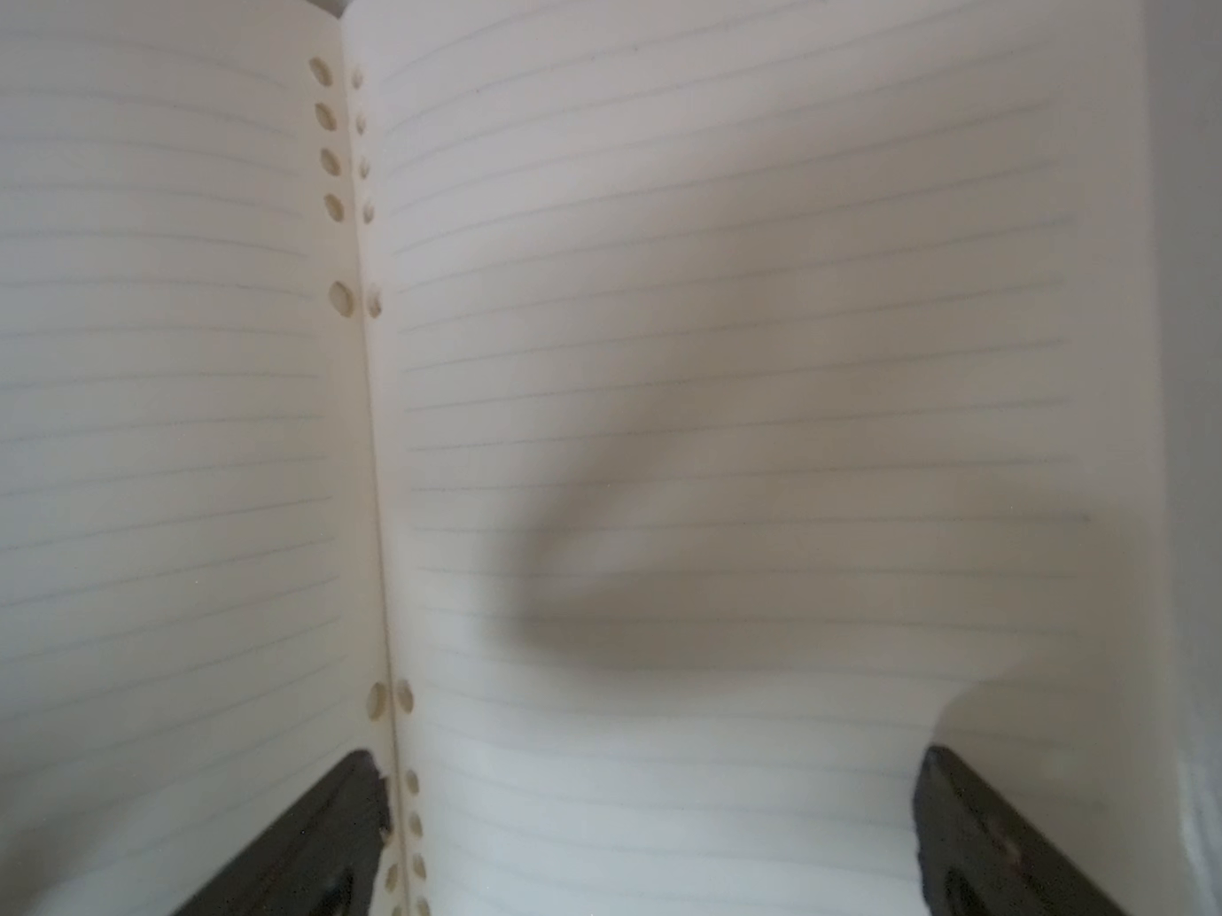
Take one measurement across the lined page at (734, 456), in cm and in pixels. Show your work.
Real span: about 14.5 cm
Edge pixels: (381, 474), (1158, 435)
Apparent span = sqrt((1158 - 381)^2 + (474 - 435)^2) = 778 px
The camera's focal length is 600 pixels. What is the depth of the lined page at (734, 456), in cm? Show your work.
Distance = focal length * real span / apparent span = 600 * 14.5 / 778 = 11.2 cm
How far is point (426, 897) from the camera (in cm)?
14.2
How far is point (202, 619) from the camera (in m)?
0.114
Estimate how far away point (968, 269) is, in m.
0.095
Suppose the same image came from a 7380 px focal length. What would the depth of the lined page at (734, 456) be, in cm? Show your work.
Distance = focal length * real span / apparent span = 7380 * 14.5 / 778 = 137.5 cm
